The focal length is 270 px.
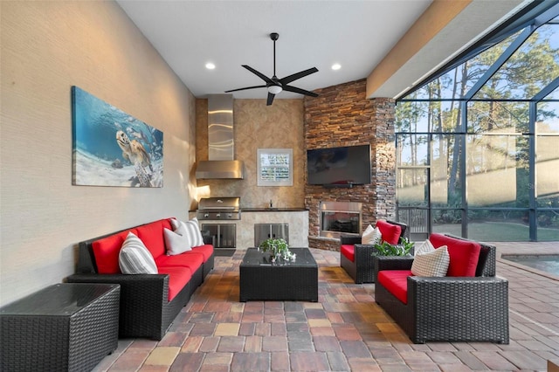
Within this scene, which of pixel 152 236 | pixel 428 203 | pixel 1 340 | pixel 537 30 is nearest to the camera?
pixel 1 340

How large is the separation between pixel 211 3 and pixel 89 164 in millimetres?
2258

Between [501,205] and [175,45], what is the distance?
753cm

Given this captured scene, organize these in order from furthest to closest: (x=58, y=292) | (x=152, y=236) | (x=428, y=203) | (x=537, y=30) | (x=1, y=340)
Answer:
(x=428, y=203) > (x=537, y=30) > (x=152, y=236) > (x=58, y=292) > (x=1, y=340)

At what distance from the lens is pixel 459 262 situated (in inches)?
94.4

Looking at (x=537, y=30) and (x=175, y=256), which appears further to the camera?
(x=537, y=30)

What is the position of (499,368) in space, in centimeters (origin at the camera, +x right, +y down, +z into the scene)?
(158, 131, 191)

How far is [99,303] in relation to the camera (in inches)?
74.9

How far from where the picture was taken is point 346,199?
5.74m

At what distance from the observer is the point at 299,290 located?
3.08 m

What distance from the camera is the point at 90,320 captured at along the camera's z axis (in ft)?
5.96

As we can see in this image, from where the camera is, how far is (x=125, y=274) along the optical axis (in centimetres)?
238

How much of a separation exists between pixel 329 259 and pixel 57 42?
4740 millimetres

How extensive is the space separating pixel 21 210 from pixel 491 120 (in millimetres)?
8008

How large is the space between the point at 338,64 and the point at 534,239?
6077 millimetres

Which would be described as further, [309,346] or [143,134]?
[143,134]

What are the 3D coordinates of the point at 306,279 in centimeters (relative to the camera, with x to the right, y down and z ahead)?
(31, 108, 307)

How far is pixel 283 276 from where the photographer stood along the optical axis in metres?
3.09

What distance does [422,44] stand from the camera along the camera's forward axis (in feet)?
11.1

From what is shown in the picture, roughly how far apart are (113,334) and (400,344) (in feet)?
7.58

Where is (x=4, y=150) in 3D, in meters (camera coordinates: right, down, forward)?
(-1.84, -0.24, 1.79)

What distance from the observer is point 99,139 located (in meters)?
2.74

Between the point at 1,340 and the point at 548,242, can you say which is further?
the point at 548,242
